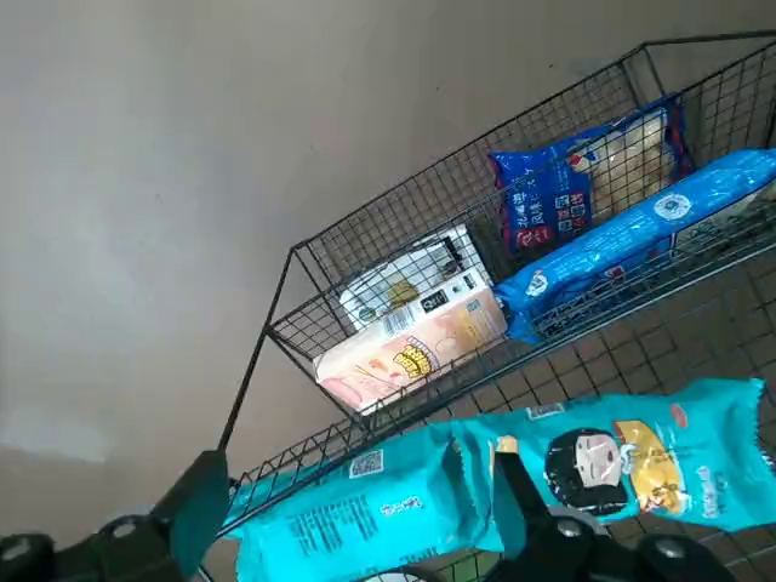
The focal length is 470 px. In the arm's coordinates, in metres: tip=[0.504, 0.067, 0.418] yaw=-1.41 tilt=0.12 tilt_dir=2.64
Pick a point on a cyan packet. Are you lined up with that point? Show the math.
Cyan packet: at (606, 466)
Going straight down, the gripper lands at: (400, 302)
Gap right in the picture ≈ 0.087 m
Gap up in the picture ≈ -0.013 m
Picture right, in the arm's axes = (cos(yaw), sin(yaw)) = (cos(-1.41), sin(-1.41)) = (0.160, -0.987)
Picture up, in the arm's axes = (-sin(yaw), cos(yaw)) = (0.987, 0.160)
Move = gap right × picture right + gap up × picture up = 0.087 × (0.160, -0.987) + (-0.013) × (0.987, 0.160) = (0.001, -0.088) m
Goal = tip + move = (0.504, 0.067) + (0.001, -0.088) = (0.505, -0.021) m
Length of the move = √(0.001² + (-0.088)²) = 0.088 m
Lined up (within 0.02 m)? 0.088 ≥ 0.02, so no
